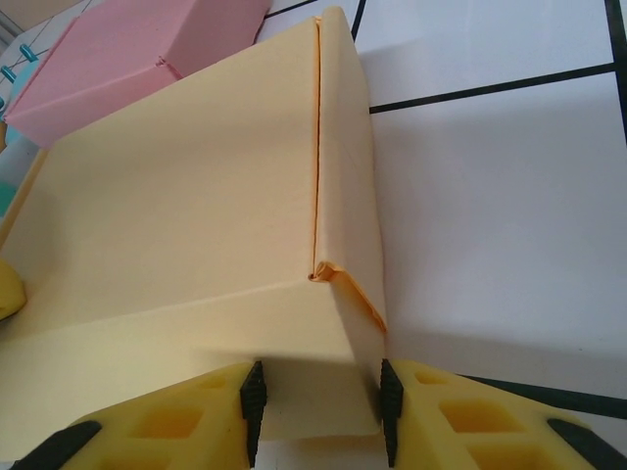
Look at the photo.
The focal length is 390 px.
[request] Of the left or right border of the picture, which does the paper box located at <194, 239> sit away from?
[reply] right
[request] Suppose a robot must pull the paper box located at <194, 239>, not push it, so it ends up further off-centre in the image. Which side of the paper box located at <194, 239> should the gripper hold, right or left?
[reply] left
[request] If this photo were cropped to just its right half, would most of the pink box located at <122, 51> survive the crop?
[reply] no
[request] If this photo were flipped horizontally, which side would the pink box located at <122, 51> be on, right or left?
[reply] right
